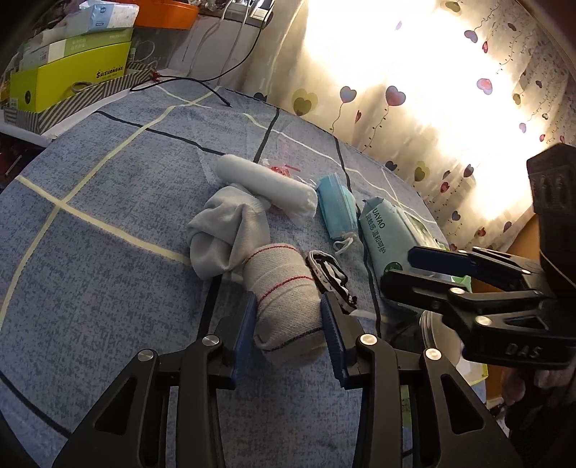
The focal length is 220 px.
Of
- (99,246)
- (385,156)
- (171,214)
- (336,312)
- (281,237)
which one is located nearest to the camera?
(336,312)

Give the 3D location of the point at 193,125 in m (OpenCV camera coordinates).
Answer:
(-0.134, -0.168, 0.268)

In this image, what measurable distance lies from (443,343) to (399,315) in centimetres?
7.6

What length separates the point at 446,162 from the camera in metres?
0.573

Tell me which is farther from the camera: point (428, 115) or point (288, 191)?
point (428, 115)

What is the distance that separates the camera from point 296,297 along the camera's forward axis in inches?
4.53

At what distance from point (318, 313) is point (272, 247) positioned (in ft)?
0.179

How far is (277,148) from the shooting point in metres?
0.329

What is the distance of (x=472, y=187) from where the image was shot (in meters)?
0.680

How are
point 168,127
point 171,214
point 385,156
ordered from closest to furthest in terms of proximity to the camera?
point 171,214 → point 168,127 → point 385,156

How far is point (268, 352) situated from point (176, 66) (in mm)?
752

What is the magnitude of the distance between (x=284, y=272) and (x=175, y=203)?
0.402ft

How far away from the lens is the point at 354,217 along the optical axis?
25.2cm

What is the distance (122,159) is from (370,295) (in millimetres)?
308

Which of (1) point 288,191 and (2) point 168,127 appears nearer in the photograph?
(1) point 288,191

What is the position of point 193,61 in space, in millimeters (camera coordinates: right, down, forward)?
(-274, -535, 449)

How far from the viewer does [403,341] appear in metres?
0.177

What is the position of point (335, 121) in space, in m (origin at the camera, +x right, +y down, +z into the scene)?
(0.129, -0.315, 0.512)

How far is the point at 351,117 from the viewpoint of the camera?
0.518 metres

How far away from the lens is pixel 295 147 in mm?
368

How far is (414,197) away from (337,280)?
20.52 inches

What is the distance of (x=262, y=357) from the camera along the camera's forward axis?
13.7 cm
